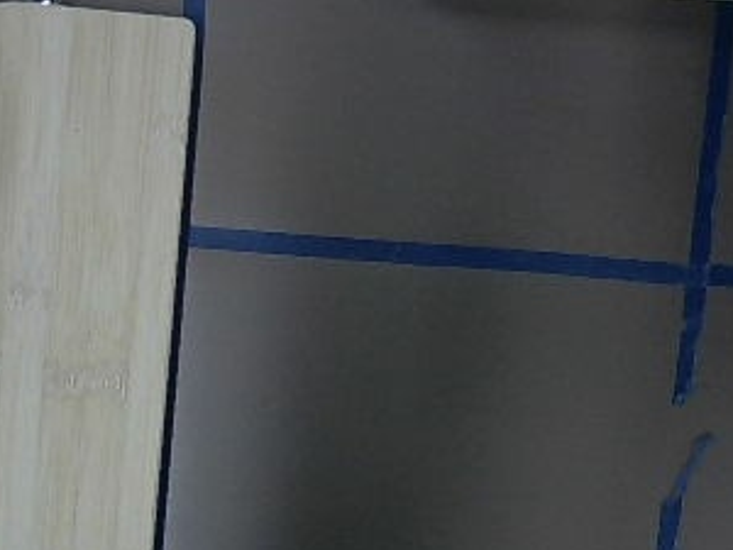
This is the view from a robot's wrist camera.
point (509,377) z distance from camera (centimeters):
52.9
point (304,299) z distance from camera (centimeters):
51.9
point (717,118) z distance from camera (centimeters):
53.7
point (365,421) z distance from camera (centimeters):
52.3
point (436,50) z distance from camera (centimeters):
52.4
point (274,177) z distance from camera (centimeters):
51.7
